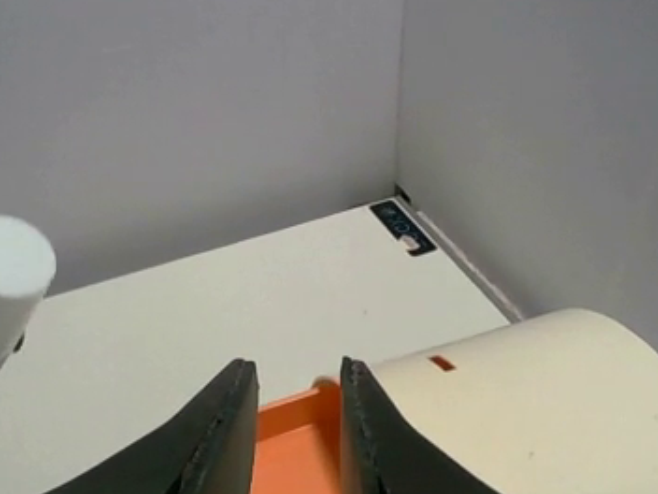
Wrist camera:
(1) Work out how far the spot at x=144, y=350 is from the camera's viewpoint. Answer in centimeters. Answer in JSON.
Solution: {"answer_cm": 72.9}
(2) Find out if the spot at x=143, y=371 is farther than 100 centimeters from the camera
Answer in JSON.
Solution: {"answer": false}
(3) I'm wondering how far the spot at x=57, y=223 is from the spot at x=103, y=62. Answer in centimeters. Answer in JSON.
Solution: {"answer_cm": 18.6}
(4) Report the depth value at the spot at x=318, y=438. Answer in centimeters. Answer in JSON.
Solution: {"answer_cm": 42.6}
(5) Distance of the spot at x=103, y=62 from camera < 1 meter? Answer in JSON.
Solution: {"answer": true}
